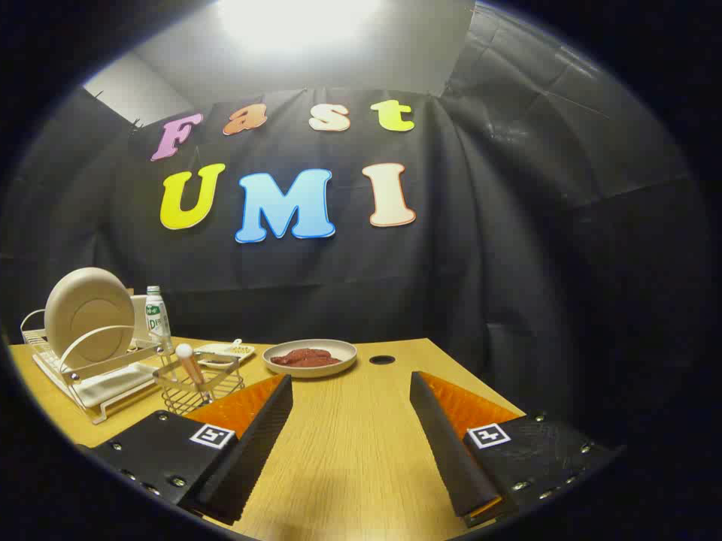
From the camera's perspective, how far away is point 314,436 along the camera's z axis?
18.7 centimetres

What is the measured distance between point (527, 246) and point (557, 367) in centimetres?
39.0

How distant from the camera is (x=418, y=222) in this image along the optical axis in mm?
828

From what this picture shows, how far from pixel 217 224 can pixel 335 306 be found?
54.5 cm

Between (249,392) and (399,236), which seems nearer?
(249,392)

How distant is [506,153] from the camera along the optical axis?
657mm

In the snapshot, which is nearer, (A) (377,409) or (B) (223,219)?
(A) (377,409)

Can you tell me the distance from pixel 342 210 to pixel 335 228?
0.268 feet

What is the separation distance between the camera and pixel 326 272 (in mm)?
788

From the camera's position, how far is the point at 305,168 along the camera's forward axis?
857 mm

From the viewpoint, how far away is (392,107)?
0.98 meters

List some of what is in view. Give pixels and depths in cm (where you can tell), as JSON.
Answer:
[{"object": "dish rack", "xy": [95, 369]}, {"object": "plate", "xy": [89, 316]}, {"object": "table", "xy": [351, 444], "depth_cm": 17.2}]

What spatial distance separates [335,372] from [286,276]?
1.567ft

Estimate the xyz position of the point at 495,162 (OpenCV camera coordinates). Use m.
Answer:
(0.484, -0.452, 0.714)

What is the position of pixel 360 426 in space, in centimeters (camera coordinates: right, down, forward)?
(0.0, 18.4, 20.6)

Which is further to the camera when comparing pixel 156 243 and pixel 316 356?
pixel 156 243

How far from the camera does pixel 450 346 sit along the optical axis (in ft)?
2.45

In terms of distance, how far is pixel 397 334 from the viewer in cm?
75.2
